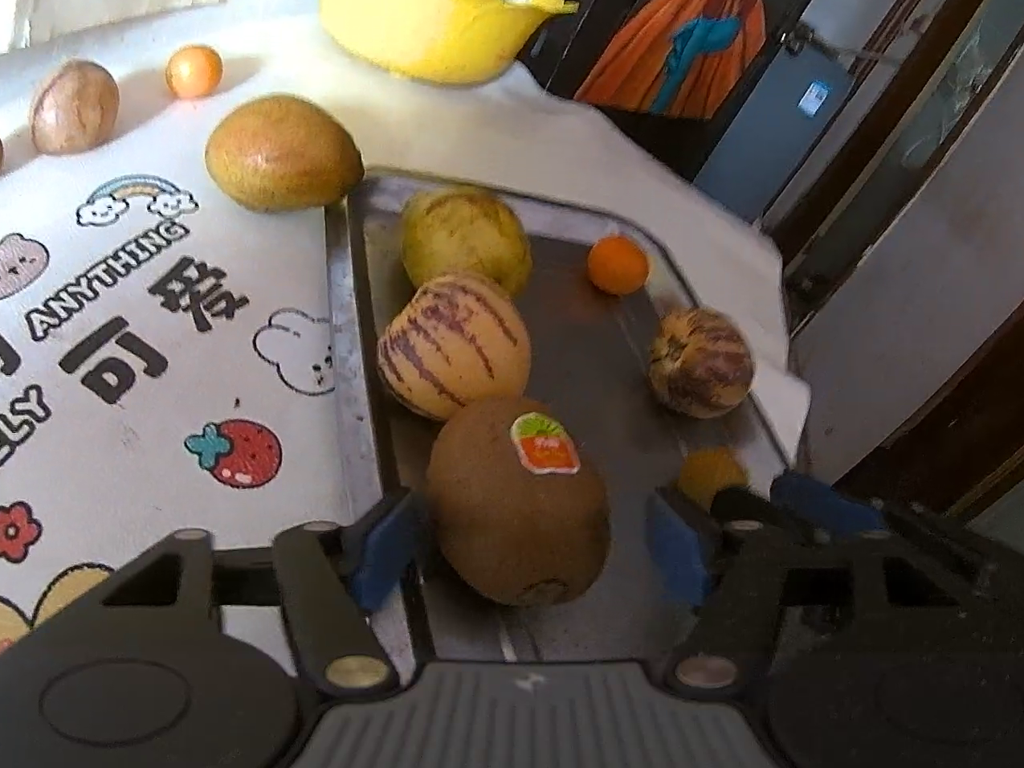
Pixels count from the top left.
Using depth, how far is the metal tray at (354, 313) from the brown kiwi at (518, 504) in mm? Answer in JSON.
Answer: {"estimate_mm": 116}
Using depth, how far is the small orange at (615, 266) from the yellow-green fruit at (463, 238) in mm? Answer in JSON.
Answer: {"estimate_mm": 109}
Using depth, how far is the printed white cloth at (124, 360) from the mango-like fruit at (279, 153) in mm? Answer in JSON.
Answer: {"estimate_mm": 105}
